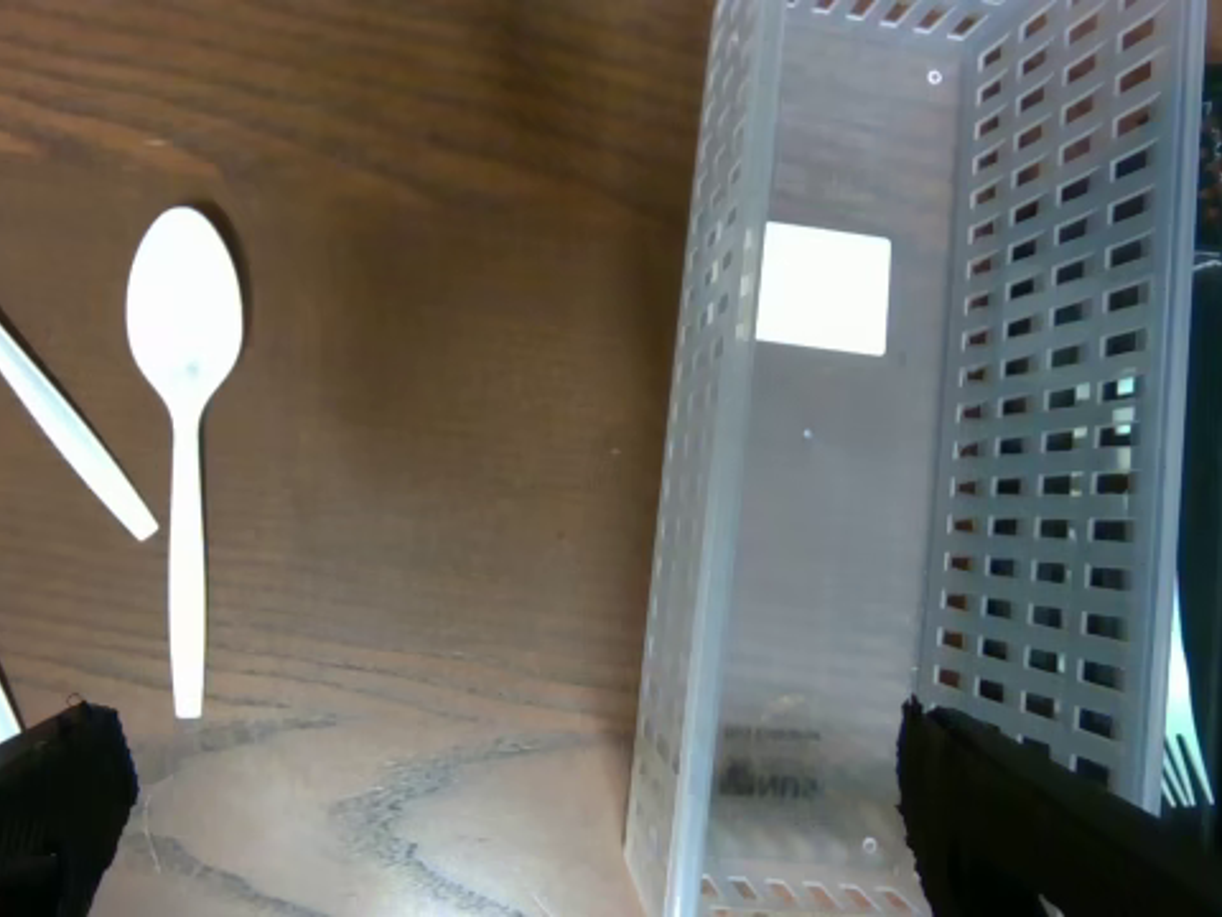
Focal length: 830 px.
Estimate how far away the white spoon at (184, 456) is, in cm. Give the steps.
True size ~ 17.3 cm
Edges: (184, 207), (184, 717)
Apparent size = 717 - 207 = 510 px
Distance from the camera = focal length * true size / apparent size = 830 * 17.3 / 510 = 28.2 cm
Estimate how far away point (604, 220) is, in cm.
30.3
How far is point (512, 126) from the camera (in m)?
0.301
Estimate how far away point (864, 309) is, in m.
0.310
